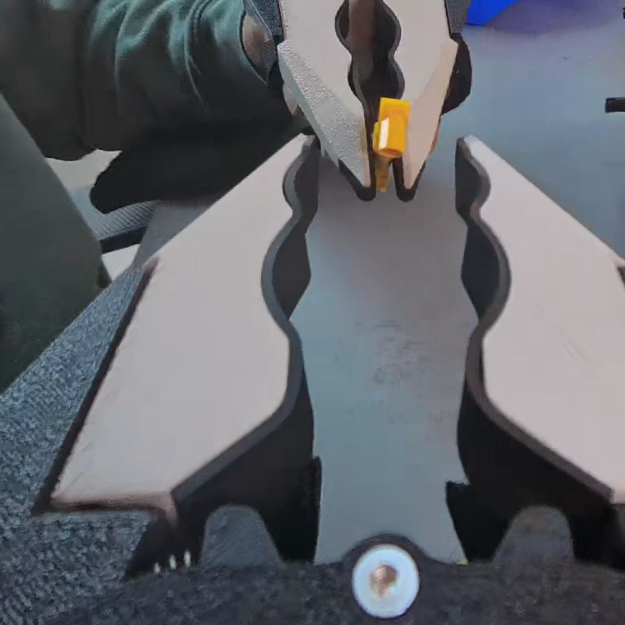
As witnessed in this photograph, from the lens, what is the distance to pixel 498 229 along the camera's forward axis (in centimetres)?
9.8

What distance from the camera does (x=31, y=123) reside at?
400mm

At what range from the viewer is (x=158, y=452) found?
0.240 feet

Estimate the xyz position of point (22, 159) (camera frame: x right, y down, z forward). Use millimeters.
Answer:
(-145, -80, 312)

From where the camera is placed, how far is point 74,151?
1.437ft

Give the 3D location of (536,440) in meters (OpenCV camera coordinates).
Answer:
(0.026, 0.014, 0.069)

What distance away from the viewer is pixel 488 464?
3.02 inches

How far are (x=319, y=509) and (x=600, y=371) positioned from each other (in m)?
0.169

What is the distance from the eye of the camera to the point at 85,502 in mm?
70

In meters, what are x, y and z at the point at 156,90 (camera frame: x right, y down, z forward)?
(-0.102, -0.150, 0.388)

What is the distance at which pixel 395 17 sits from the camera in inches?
7.81

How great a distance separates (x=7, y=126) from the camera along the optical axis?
0.312 meters

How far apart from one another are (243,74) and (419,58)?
0.631 ft

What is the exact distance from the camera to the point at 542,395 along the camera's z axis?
73mm
